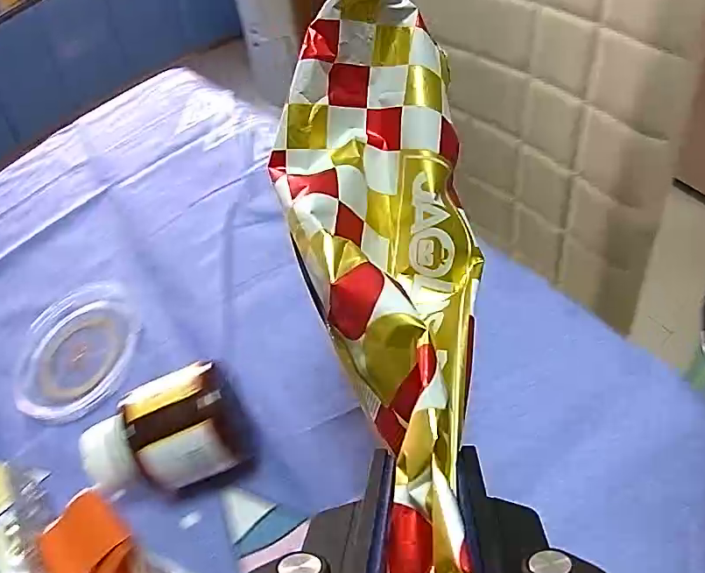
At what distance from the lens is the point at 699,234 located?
1276mm

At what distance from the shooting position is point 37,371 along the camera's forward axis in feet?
0.92

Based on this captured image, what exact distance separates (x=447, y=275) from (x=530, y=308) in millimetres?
136

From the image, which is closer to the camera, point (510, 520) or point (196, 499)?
point (510, 520)

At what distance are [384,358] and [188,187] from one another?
301 mm

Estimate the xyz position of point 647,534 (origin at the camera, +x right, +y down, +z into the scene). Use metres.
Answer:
(0.109, 0.093, 0.165)

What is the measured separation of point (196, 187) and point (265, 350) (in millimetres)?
169

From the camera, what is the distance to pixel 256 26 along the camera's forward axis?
1978 millimetres

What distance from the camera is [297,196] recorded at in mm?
133

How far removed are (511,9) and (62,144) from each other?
1.486 feet

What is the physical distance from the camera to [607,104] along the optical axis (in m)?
0.34

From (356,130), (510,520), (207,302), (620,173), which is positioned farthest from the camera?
(620,173)

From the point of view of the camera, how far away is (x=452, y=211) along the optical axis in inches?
5.26

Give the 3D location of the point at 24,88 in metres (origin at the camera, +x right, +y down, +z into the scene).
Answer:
(-1.790, -1.083, 2.378)

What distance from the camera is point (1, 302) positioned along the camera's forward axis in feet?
1.10

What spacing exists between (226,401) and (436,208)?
113mm

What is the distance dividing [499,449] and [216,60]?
3.01 m

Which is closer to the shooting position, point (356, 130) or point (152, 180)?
point (356, 130)

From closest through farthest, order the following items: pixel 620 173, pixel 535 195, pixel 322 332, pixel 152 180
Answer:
pixel 322 332
pixel 620 173
pixel 152 180
pixel 535 195

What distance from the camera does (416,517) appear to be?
3.63 inches

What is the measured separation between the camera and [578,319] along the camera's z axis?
0.799ft

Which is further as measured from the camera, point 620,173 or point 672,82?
point 620,173

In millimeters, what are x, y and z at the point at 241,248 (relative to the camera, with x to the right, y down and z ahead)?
(-67, -23, 317)
